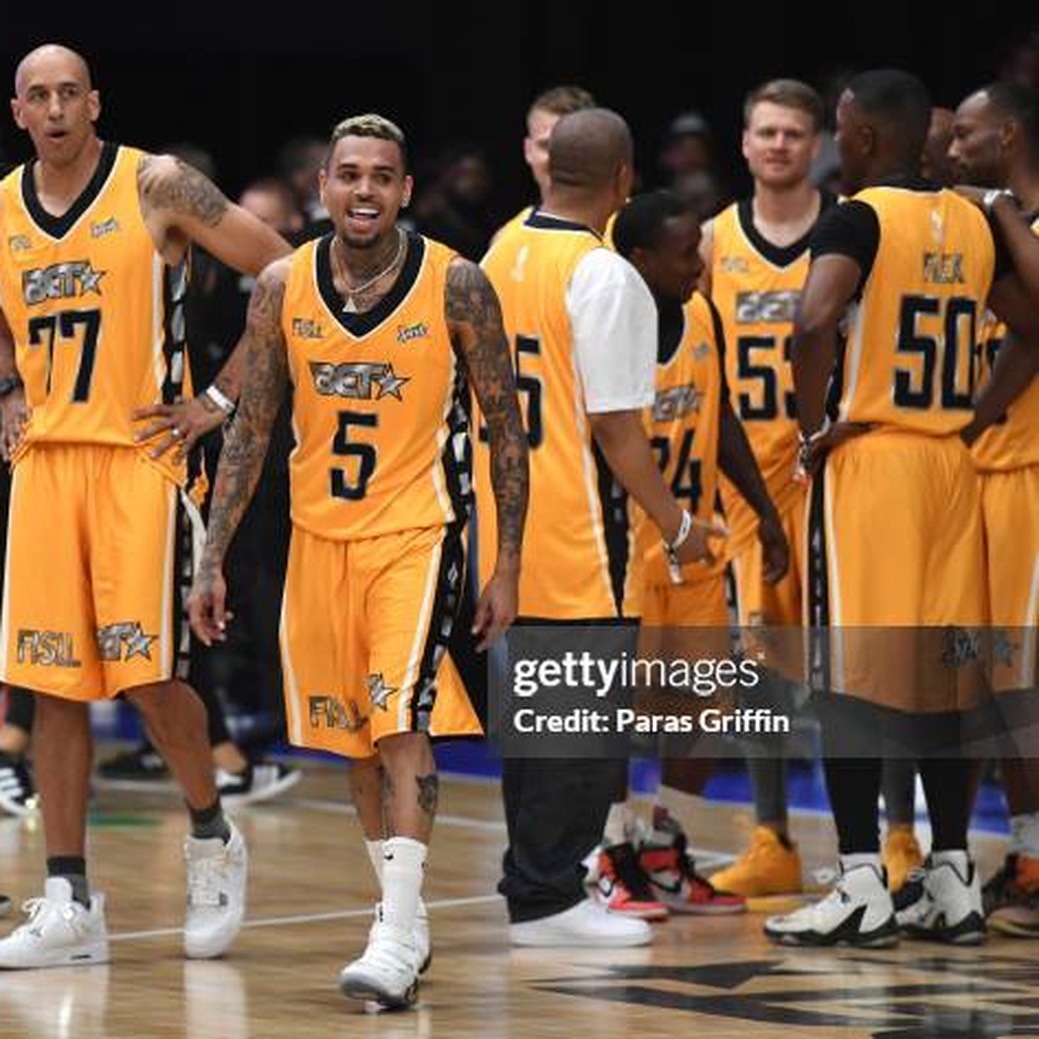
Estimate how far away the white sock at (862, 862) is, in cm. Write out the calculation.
Opposite edges: (838, 861), (881, 861)
Physical size ~ 11.8 cm
Size in pixels = 881 - 838 = 43 px
Focal length ~ 5420 px
Depth = focal length * physical size / size in pixels = 5420 * 11.8 / 43 = 1487.3 cm
